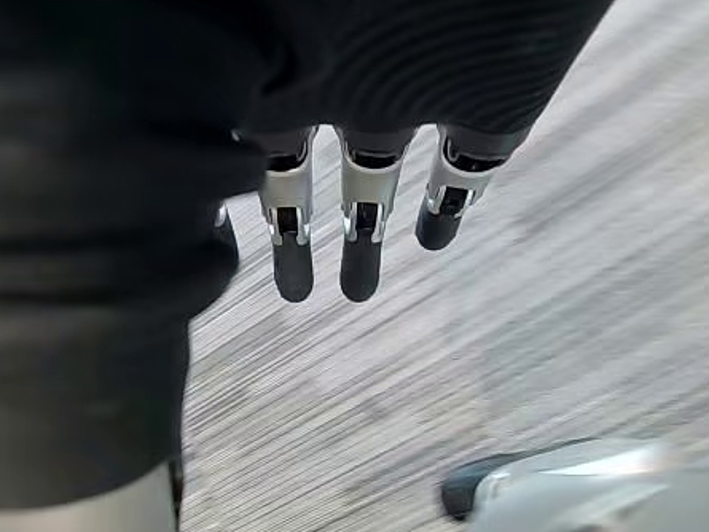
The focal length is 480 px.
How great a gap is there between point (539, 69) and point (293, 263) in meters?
0.11

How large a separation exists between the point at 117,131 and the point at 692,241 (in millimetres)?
569

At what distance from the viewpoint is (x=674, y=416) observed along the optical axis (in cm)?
46.0

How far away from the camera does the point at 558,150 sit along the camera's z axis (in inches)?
21.75

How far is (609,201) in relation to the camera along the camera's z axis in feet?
1.72

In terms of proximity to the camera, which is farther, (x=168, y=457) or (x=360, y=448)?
(x=360, y=448)

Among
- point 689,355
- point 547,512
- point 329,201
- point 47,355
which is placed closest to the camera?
point 47,355

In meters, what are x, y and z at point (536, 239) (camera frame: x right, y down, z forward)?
(0.198, -0.028, 0.538)

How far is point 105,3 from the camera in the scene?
4.0 cm

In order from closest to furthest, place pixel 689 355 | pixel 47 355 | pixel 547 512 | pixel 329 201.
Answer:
pixel 47 355 < pixel 547 512 < pixel 689 355 < pixel 329 201

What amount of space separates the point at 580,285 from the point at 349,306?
10.20 inches

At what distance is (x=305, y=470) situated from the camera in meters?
0.57

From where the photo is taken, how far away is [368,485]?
0.54 metres

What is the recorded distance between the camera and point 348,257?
0.541 ft

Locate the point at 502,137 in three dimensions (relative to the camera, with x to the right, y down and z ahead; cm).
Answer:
(2.6, -2.2, 8.7)

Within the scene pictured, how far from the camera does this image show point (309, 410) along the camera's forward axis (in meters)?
0.59

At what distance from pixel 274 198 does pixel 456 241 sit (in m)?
0.46

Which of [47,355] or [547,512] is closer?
[47,355]

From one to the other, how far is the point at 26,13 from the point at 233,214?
2.222 feet

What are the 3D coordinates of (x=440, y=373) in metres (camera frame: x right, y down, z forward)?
(0.098, 0.123, 0.542)

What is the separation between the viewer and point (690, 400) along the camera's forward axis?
0.46 meters

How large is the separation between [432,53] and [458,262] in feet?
1.68

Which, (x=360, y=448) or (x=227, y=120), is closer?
(x=227, y=120)
